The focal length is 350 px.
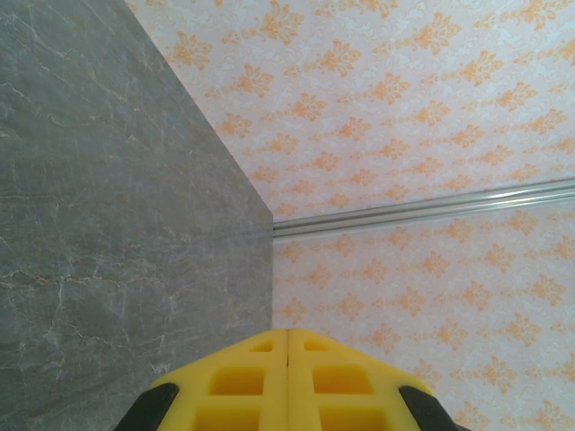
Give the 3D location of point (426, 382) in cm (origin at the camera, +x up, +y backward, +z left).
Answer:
(-30.0, -63.4, -25.9)

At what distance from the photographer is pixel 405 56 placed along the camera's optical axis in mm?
475

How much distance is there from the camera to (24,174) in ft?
0.831

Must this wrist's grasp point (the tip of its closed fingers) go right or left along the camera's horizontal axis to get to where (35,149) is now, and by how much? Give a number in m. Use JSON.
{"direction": "left", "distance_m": 0.189}

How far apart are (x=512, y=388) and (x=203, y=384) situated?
0.714 m

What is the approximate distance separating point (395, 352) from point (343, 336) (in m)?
0.107

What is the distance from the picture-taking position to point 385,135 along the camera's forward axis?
0.609m

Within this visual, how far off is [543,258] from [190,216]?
0.665 metres

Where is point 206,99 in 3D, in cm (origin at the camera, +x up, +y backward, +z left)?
(17.9, -53.7, 11.7)

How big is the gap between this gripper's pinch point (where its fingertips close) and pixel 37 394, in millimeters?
239

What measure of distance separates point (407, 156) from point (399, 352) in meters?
0.372

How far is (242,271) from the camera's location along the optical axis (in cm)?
61.4

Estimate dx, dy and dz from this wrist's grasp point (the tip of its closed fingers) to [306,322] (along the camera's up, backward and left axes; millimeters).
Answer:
(-196, -672, -50)

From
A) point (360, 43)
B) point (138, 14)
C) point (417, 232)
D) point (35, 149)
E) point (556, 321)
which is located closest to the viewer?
point (35, 149)

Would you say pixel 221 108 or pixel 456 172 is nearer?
pixel 221 108

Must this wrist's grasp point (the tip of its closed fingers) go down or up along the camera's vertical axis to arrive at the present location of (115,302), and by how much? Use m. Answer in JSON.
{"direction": "down", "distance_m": 0.043}

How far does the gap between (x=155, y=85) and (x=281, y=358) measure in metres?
0.440

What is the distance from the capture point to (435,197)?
0.775 metres

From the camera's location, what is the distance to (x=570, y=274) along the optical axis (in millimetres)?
655

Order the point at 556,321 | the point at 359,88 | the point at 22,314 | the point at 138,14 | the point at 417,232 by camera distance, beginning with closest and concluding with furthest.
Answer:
the point at 22,314 → the point at 138,14 → the point at 359,88 → the point at 556,321 → the point at 417,232

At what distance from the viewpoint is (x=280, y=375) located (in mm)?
67

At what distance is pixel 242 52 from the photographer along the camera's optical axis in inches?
18.50

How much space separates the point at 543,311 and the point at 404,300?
23.9 centimetres

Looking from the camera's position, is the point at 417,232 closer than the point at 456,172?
No

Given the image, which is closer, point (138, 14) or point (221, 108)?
point (138, 14)

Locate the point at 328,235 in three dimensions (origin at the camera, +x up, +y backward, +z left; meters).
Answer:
(-0.046, -0.841, -0.107)

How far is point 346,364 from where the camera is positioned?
0.072m
